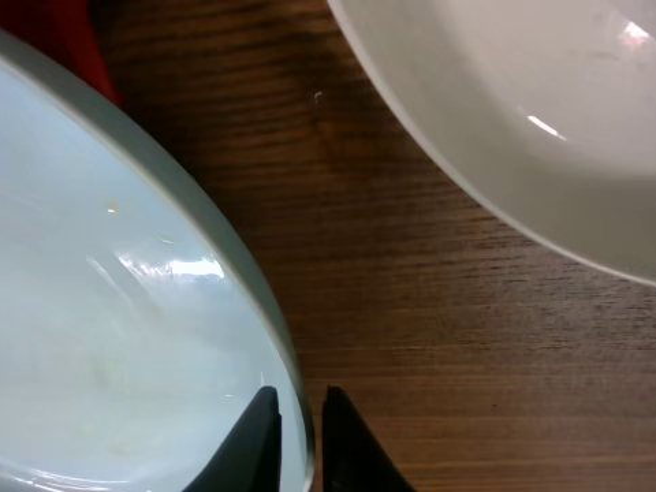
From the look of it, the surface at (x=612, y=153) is 9.6 centimetres from the camera.
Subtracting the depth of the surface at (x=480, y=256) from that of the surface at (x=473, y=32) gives -3.1 centimetres.
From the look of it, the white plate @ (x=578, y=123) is 9.3 centimetres from the camera.
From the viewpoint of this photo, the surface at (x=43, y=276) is 11.2 centimetres away.
